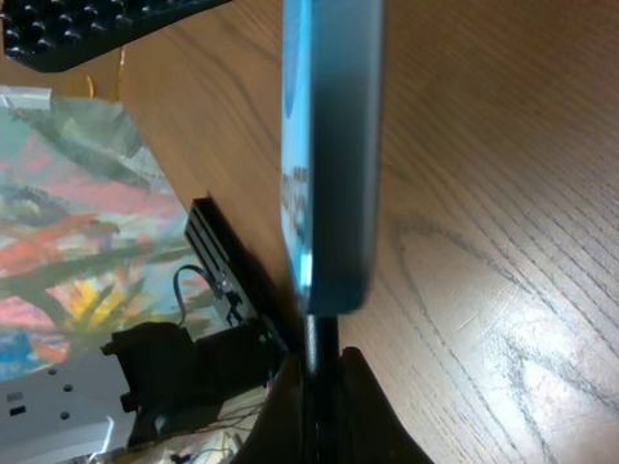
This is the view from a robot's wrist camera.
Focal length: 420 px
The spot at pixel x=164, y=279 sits 1242 millimetres from the camera.
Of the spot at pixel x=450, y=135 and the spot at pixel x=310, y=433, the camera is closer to the spot at pixel x=310, y=433.
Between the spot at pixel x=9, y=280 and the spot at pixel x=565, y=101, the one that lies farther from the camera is the spot at pixel x=9, y=280.
